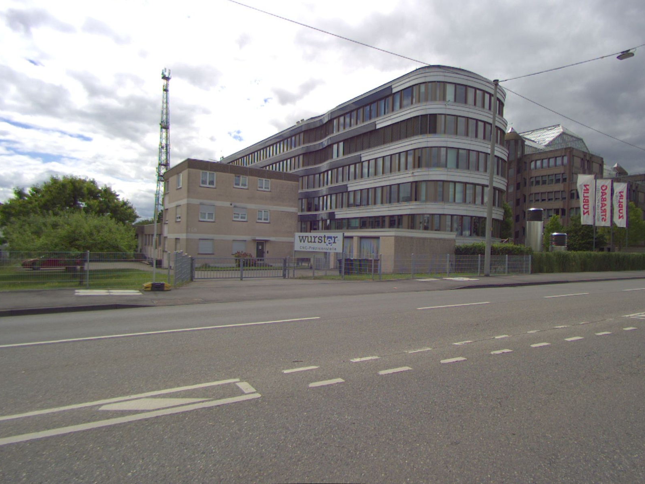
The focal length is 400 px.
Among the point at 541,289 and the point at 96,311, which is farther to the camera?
the point at 541,289

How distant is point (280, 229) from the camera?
39506mm

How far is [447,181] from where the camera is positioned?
1710 inches

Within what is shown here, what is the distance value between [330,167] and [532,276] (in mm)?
39932

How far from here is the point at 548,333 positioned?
23.1 ft

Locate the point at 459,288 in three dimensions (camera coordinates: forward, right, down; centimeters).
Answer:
(1495, 517, 168)

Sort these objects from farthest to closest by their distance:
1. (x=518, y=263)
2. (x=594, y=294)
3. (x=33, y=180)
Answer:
(x=33, y=180), (x=518, y=263), (x=594, y=294)

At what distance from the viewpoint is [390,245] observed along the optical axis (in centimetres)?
2545

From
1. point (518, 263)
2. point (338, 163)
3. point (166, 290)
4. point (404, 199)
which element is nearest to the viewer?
point (166, 290)

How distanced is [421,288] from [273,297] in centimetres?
610

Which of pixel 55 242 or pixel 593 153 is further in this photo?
pixel 593 153

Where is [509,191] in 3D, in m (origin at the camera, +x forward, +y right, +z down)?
(76.80, 36.18, -9.35)

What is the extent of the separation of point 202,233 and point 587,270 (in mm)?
29541

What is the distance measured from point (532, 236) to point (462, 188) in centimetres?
1091

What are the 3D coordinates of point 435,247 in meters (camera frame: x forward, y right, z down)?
(27.80, 7.93, 0.40)

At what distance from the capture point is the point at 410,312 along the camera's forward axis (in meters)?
9.26

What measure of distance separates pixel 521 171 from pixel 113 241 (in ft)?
255

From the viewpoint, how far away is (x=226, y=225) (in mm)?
36335

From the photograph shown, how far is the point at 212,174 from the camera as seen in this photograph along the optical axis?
35614 millimetres

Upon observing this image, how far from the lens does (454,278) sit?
1786cm

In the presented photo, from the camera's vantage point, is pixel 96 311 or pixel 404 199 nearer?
pixel 96 311

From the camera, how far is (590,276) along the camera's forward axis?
2237cm

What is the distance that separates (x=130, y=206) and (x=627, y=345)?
30.7m
